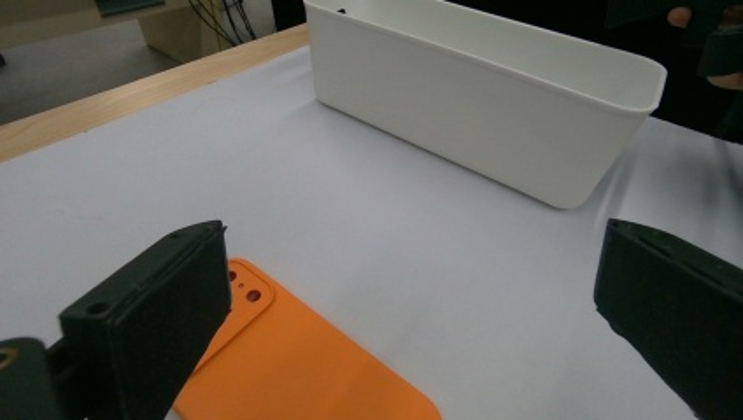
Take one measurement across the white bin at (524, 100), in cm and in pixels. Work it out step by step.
Real size ≈ 25.5 cm
Edge pixels: (311, 51), (628, 140)
Size in pixels = √((628 − 311)² + (140 − 51)²) = 329 px
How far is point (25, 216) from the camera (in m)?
0.253
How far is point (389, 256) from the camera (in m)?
0.251
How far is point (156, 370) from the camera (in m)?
0.064
